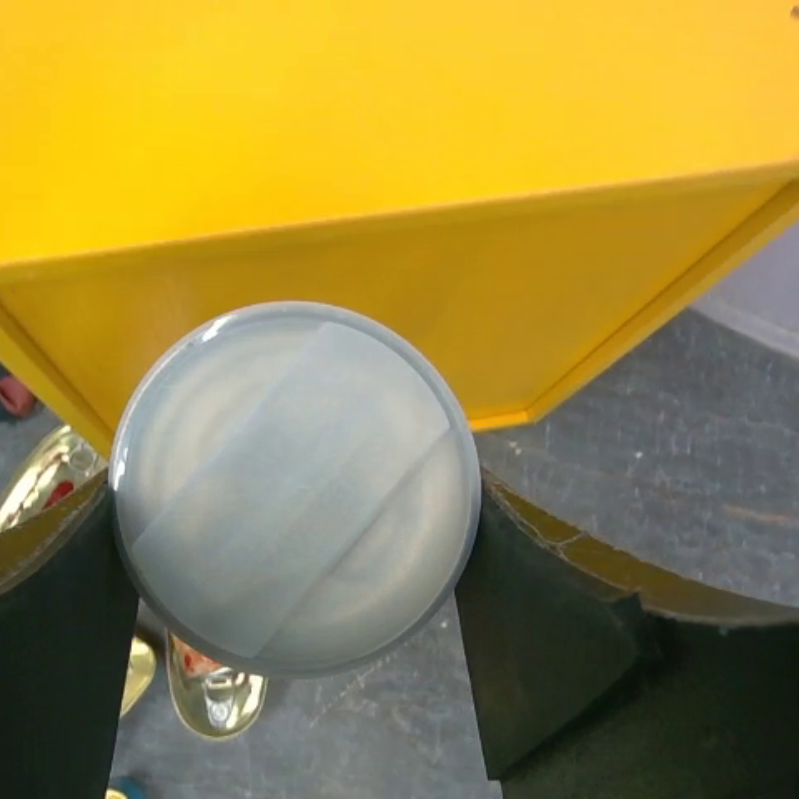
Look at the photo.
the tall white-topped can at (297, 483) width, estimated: 6.8 cm
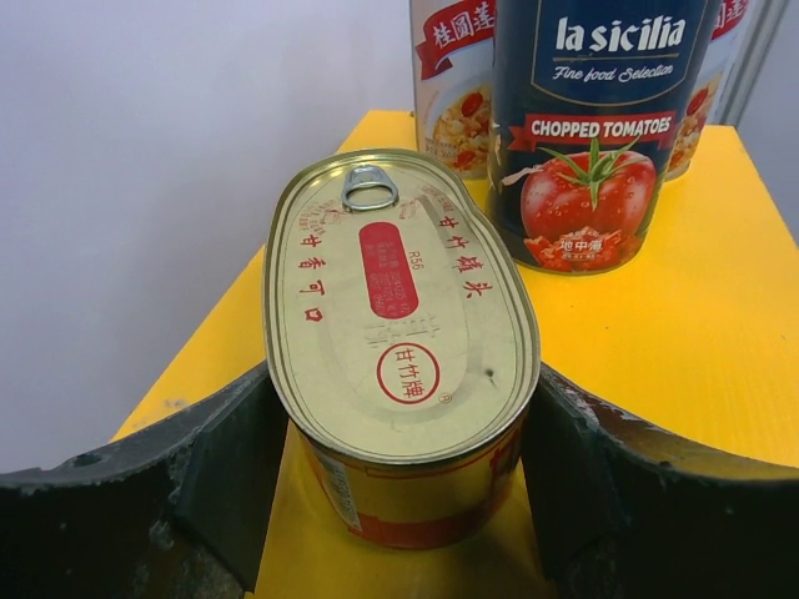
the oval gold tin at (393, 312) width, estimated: 7.0 cm
